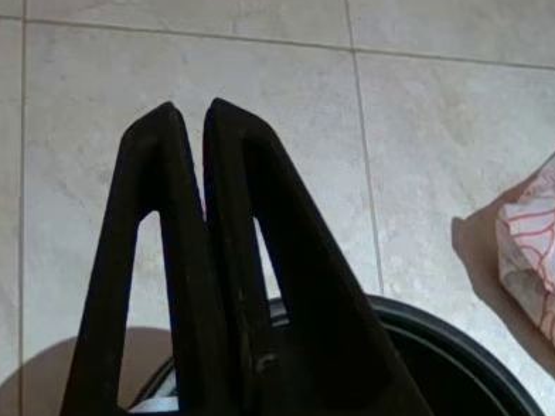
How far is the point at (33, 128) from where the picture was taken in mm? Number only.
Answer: 743
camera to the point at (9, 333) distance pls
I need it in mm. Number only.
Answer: 683
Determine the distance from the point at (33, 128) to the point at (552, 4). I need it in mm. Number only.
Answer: 556
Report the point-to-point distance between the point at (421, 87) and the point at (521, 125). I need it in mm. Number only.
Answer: 104
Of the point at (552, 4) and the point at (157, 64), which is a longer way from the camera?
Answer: point at (552, 4)
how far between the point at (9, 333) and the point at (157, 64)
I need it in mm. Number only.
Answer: 273
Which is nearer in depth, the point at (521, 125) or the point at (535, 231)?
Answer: point at (535, 231)
